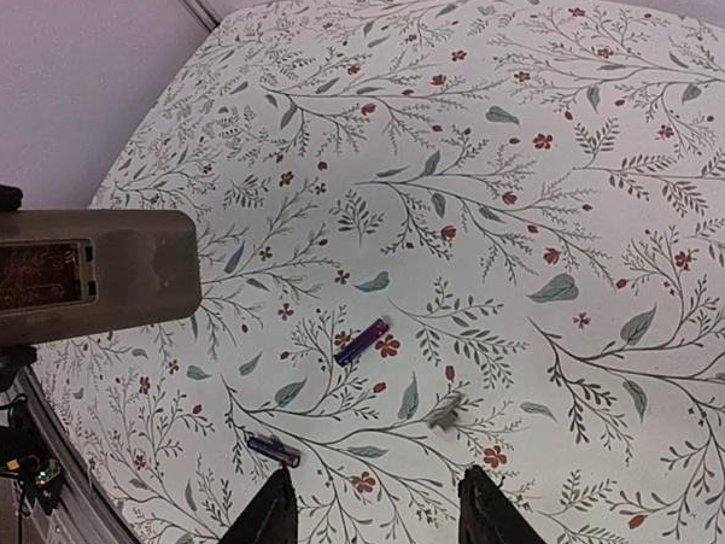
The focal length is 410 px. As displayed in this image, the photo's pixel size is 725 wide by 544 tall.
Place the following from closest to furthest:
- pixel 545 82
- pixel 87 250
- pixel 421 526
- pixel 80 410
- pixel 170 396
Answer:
pixel 87 250 → pixel 421 526 → pixel 545 82 → pixel 170 396 → pixel 80 410

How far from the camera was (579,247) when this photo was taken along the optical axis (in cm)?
25.4

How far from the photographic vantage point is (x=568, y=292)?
0.809ft

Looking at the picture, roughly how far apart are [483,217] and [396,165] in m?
0.092

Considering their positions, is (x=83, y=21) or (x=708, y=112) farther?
(x=83, y=21)

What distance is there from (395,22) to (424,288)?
1.119 feet

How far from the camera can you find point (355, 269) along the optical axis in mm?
316

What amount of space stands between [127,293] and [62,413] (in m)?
0.425

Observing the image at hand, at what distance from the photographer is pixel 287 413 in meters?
0.292

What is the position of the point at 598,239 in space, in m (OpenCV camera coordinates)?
(0.162, -0.023, 0.250)

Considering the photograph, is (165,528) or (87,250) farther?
(165,528)

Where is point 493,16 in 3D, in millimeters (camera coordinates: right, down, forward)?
(142, -279, 373)

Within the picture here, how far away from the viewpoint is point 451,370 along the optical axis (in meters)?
0.259

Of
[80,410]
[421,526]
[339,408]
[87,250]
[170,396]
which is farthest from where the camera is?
[80,410]

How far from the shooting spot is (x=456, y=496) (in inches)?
8.86

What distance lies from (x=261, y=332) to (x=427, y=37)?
13.67 inches

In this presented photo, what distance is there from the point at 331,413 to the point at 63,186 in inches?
23.72

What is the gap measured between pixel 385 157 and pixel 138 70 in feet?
1.837

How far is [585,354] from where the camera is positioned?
0.228 metres

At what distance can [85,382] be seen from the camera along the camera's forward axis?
0.404 meters

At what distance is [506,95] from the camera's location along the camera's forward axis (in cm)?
32.6

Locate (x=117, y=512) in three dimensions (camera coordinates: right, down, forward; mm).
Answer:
(-250, 242, 318)

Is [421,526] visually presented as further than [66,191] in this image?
No
